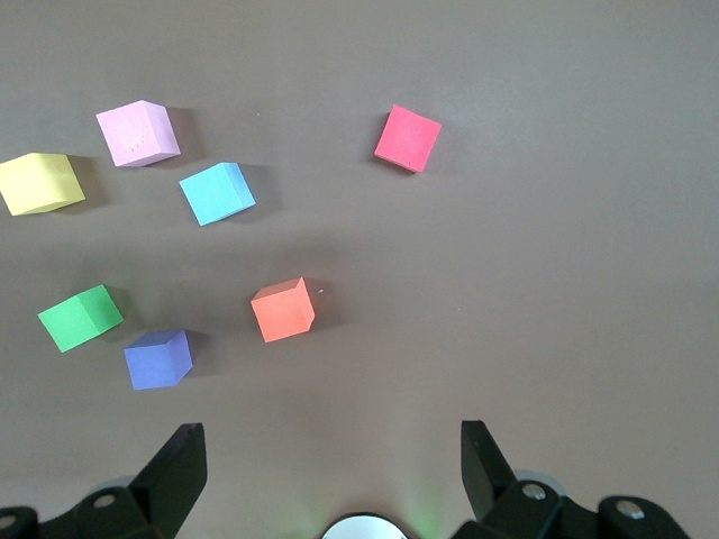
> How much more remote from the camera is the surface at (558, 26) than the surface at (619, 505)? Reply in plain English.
That's about 43.5 centimetres.
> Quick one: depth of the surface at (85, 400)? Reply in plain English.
Approximately 65.3 centimetres.
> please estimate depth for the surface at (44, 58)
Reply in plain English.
Maybe 55.0 centimetres.
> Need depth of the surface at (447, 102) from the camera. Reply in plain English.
I'd estimate 55.4 centimetres.
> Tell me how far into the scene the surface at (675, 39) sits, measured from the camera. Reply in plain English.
Somewhere near 53.2 centimetres.
